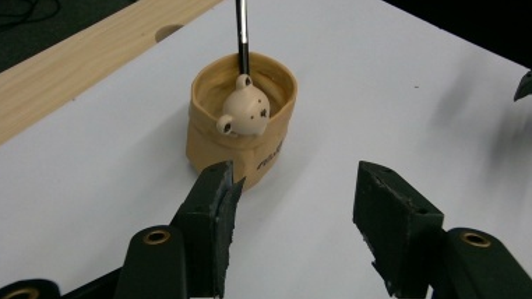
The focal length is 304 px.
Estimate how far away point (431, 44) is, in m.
0.403
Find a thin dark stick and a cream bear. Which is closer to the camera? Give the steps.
Thin dark stick: at (243, 32), depth ≈ 21.4 cm
Cream bear: at (243, 113), depth ≈ 16.6 cm
Compare the depths: 16.6 < 21.4
Closer: cream bear
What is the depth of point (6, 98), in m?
0.290
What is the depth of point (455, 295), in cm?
6.3
